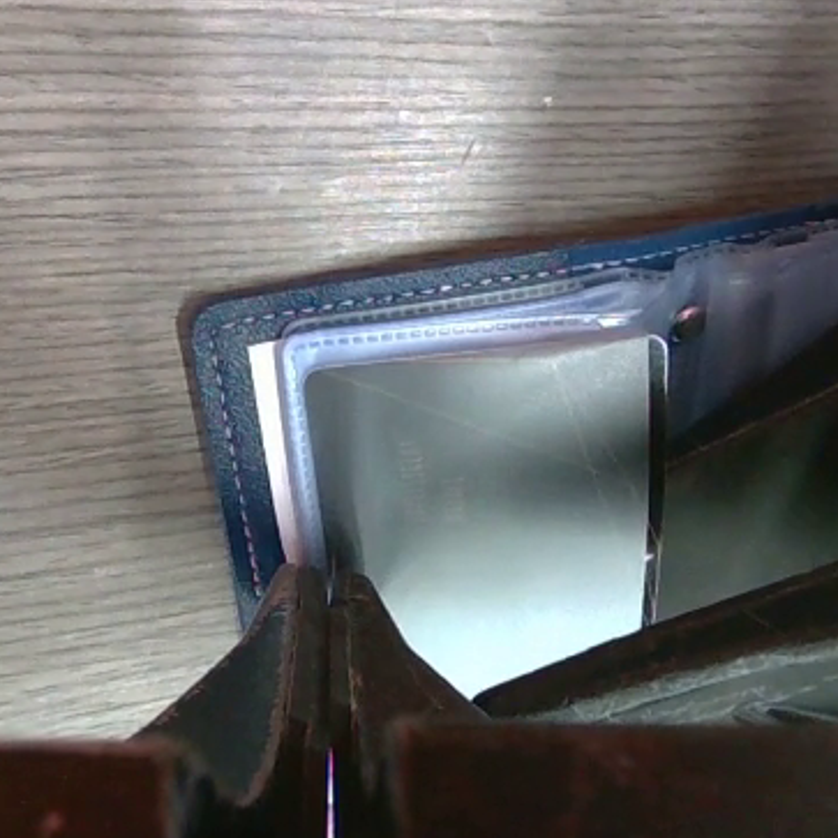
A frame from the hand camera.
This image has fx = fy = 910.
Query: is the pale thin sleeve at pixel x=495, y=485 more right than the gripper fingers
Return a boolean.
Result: true
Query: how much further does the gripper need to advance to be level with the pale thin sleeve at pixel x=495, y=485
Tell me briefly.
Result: Something like 1.0cm.
